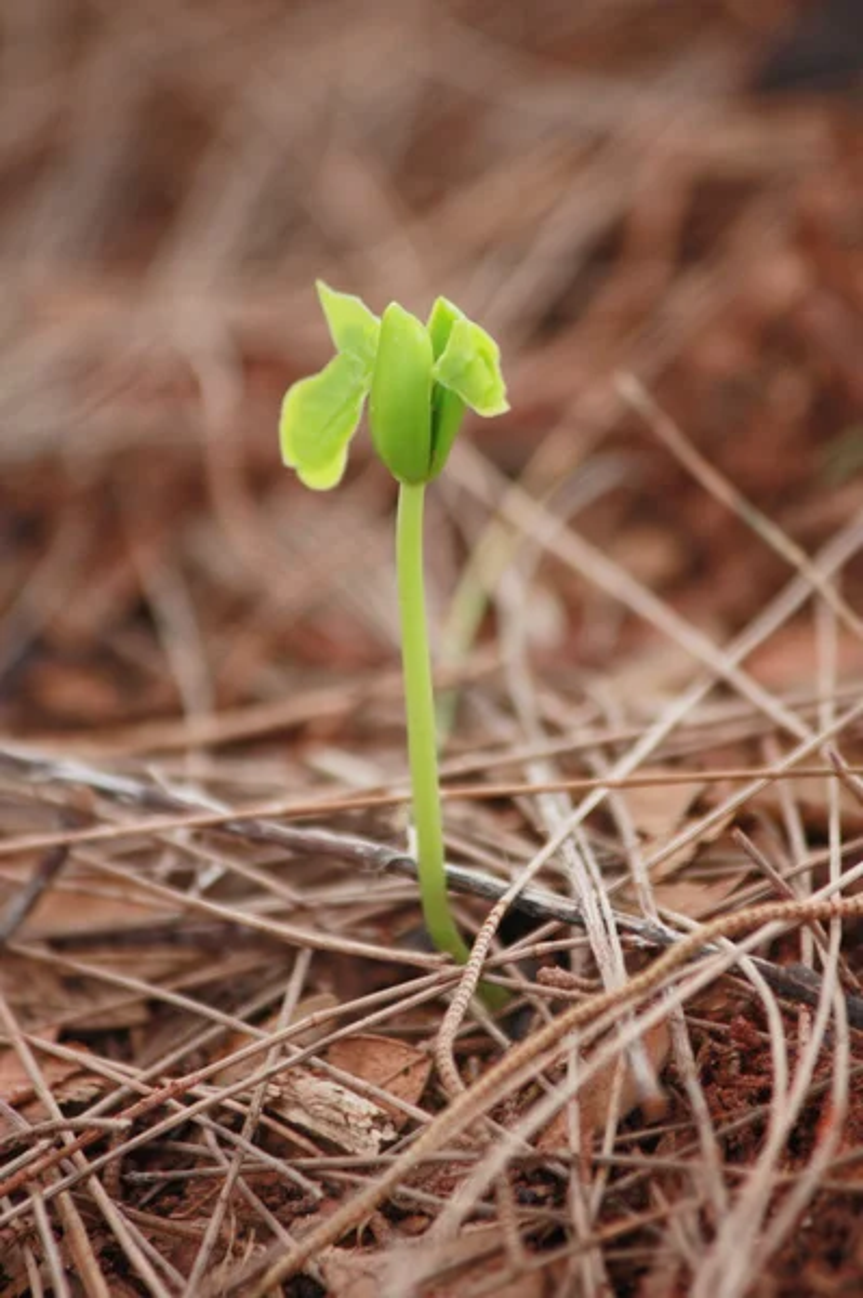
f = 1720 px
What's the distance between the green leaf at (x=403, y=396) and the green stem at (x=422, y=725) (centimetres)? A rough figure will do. approximately 4 cm
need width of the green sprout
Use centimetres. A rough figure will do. approximately 2 cm
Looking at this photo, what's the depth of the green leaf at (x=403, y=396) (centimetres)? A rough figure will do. approximately 17 cm
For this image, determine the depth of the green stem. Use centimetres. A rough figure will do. approximately 19 cm
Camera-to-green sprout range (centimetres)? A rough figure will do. approximately 18 cm
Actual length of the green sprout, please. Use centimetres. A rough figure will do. approximately 7 cm
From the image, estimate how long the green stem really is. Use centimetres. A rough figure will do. approximately 5 cm
